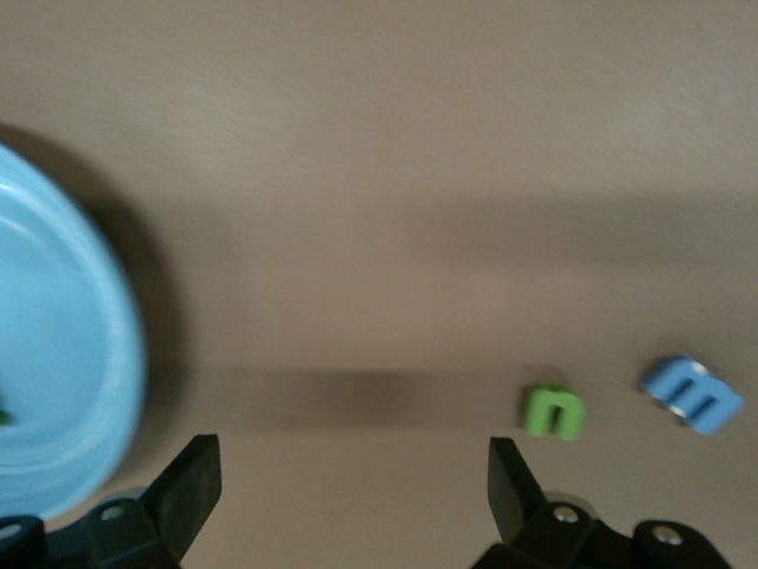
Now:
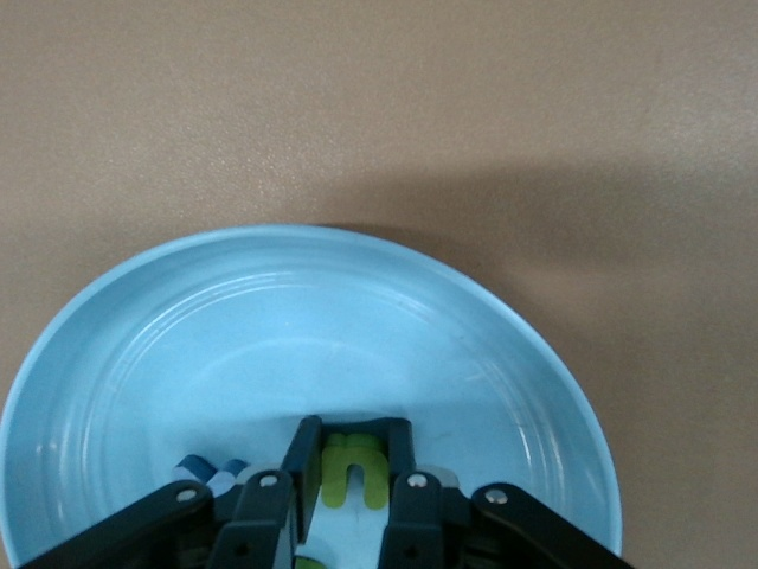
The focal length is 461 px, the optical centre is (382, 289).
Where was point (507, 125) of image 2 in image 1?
[87, 55]
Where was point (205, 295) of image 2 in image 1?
out of view
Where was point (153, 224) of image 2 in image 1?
out of view
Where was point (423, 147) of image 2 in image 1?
[30, 66]
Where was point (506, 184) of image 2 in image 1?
[91, 99]
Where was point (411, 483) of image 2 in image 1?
on the gripper
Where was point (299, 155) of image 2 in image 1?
out of view
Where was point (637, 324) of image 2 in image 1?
[190, 211]
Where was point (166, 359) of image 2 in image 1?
out of view
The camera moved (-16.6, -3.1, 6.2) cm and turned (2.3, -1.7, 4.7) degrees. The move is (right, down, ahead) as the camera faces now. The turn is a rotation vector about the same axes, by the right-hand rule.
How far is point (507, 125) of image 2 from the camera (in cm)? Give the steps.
In image 1: (87, 55)
Lens distortion: small
Corrected for the turn = (87, 55) rotated by (-2.3, 1.7, -4.7) degrees = (94, 105)
Disparity in x = 94 - 507 = -413 px
Pixels from centre = 94 - 382 = -288 px
Depth = (focal length * move right - pixels from centre * move ahead) / disparity = (461 * (-16.6) - (-288) * 6.2) / (-413) = (-7652.6 - (-1785.6)) / (-413) = -5867 / (-413) = 14.2 cm
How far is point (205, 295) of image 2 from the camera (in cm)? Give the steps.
In image 1: out of view, so can't triangulate
Estimated depth: about 14.9 cm
